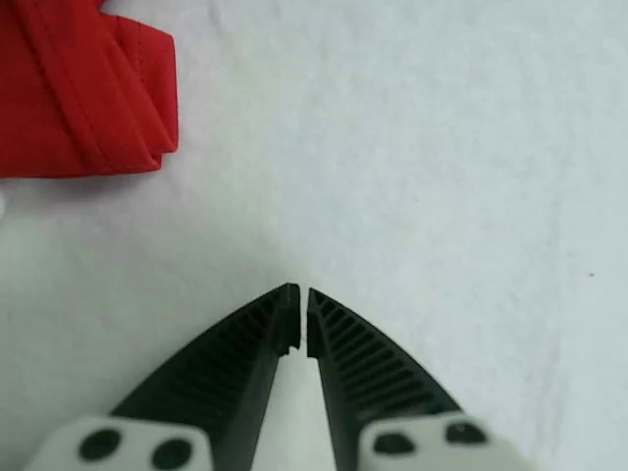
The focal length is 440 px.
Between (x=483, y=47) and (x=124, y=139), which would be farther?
(x=483, y=47)

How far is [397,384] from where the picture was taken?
9.2 cm

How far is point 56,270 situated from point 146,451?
0.284ft

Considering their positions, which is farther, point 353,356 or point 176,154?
point 176,154

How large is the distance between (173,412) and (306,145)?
0.091m

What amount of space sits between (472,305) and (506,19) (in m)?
0.100

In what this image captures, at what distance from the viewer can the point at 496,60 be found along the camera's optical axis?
0.503ft

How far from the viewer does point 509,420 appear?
0.142 meters

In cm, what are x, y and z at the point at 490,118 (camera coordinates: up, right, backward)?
(4.0, 5.7, -15.1)

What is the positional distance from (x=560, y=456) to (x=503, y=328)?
4.5 cm

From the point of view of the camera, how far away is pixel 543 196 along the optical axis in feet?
0.493

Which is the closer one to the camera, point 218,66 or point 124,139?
point 124,139

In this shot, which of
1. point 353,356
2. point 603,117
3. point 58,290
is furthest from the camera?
point 603,117

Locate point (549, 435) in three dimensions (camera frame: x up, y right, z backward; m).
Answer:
(-0.064, 0.072, -0.143)

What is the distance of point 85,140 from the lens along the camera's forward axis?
116mm

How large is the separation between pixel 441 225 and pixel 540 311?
43 mm

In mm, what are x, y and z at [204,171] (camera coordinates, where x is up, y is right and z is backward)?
(21, -38, -141)

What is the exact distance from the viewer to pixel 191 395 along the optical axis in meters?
0.087

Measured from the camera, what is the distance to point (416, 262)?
0.145 meters

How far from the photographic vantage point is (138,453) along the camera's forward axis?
2.76 inches

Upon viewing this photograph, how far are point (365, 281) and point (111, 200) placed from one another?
8.4 cm

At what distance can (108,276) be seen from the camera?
0.136 metres

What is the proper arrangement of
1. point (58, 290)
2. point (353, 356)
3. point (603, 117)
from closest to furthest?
1. point (353, 356)
2. point (58, 290)
3. point (603, 117)
